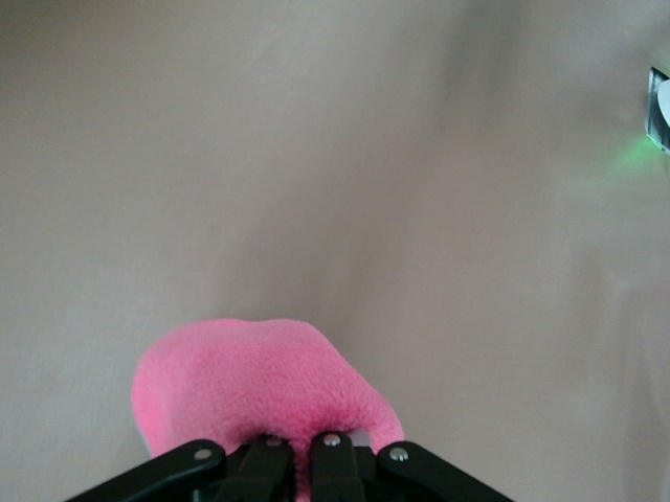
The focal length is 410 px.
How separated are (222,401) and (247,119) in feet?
1.21

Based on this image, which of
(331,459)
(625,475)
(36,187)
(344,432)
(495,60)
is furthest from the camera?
(495,60)

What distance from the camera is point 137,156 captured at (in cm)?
39.3

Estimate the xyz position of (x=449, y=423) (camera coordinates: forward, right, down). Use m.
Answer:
(0.442, 0.122, 0.183)

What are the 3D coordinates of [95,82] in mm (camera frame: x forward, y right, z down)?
(397, -239, -171)

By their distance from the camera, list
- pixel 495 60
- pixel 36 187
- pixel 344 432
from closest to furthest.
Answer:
pixel 344 432 < pixel 36 187 < pixel 495 60

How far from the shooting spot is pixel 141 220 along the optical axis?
37.8 centimetres

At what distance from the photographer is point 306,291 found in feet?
1.39

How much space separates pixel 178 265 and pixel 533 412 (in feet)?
1.44

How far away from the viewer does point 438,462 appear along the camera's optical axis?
10.5cm

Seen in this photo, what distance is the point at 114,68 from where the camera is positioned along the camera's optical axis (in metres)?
0.41

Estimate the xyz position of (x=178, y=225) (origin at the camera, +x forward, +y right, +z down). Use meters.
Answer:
(0.388, -0.153, -0.029)

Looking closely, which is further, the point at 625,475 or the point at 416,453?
the point at 625,475

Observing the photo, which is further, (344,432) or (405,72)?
(405,72)

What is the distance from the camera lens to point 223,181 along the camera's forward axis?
1.375ft

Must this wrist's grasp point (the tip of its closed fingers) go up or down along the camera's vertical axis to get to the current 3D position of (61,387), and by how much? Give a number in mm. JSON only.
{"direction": "down", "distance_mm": 43}

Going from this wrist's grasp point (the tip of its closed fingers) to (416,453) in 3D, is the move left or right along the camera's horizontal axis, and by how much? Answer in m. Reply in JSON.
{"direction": "right", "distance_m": 0.032}

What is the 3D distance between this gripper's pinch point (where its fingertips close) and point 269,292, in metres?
0.25

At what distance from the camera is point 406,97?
1.810 ft

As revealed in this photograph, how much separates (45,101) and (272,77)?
22.9 centimetres

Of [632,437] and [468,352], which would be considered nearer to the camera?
[468,352]

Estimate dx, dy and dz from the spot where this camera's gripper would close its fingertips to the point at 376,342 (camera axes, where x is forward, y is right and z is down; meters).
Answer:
(0.275, 0.051, 0.032)

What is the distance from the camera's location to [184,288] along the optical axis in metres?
0.38

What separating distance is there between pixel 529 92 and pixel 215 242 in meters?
0.56

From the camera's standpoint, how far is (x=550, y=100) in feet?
2.18

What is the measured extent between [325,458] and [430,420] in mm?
367

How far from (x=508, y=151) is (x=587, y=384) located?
34.1 centimetres
